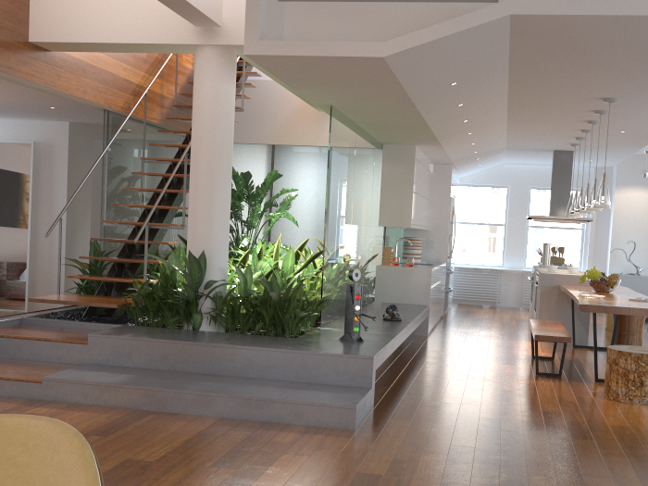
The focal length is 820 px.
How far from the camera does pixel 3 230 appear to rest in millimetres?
10286

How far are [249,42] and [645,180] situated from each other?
1016 cm

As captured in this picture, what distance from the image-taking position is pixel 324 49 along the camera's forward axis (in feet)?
16.7

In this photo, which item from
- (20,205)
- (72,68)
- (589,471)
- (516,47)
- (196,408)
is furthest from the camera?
(20,205)

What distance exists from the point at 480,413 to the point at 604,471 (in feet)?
4.53

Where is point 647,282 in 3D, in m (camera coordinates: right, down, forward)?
(5.25, 0.64, 13.11)

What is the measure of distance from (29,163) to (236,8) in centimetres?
491

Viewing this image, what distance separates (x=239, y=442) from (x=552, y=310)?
6038 mm

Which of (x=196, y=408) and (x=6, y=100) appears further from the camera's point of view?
(x=6, y=100)

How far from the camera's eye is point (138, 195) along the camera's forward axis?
9.06 meters

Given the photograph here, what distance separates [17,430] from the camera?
6.37ft

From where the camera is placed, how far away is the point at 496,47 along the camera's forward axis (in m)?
5.57

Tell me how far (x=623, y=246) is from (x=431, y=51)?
955 cm

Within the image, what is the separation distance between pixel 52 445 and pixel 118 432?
2849 millimetres

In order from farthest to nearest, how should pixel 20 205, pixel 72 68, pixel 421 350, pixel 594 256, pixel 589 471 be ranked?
pixel 594 256 → pixel 20 205 → pixel 421 350 → pixel 72 68 → pixel 589 471

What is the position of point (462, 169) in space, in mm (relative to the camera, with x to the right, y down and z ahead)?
(2241, -1179, 13284)

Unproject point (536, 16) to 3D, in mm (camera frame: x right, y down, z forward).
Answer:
(1246, -1326, 4841)

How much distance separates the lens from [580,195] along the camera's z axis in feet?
31.2

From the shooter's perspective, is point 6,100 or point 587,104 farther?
point 6,100

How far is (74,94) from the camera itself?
293 inches

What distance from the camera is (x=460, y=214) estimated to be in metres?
14.8

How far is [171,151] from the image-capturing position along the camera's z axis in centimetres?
990
